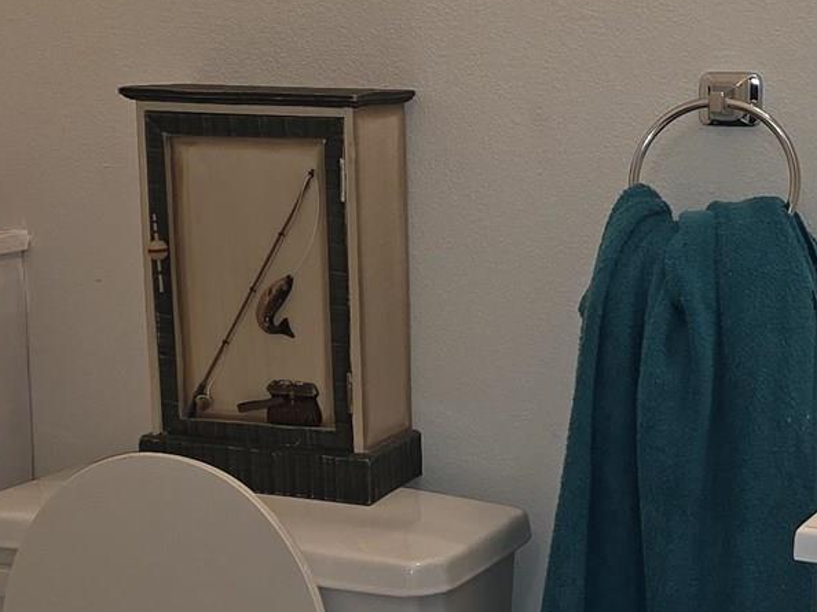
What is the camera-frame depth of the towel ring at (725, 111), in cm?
185.8
